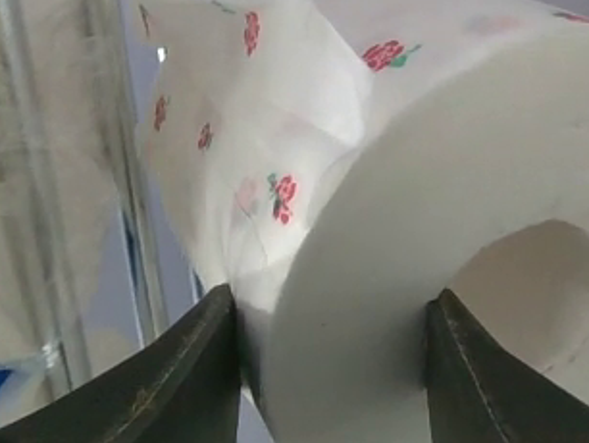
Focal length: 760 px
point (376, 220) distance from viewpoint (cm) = 11.9
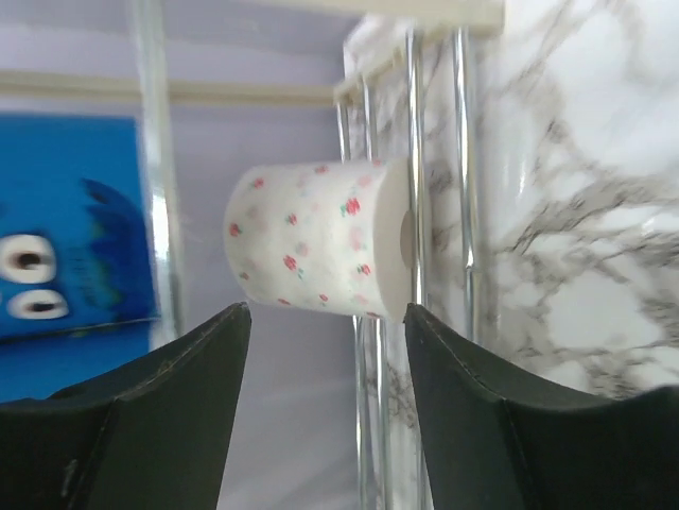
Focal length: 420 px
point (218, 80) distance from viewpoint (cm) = 42.1
